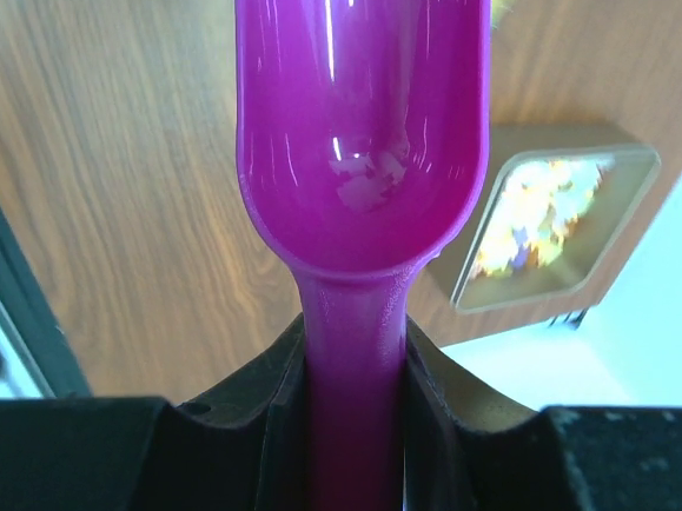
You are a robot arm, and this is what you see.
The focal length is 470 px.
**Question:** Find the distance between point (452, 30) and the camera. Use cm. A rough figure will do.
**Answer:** 11 centimetres.

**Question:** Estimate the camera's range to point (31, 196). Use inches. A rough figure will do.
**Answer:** 13 inches.

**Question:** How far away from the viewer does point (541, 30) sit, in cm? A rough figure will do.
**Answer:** 36 centimetres.

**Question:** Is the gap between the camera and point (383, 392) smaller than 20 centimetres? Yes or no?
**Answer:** Yes.

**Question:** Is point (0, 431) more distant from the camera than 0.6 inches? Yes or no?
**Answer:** Yes.

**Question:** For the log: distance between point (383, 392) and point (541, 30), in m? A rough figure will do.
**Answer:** 0.37 metres.

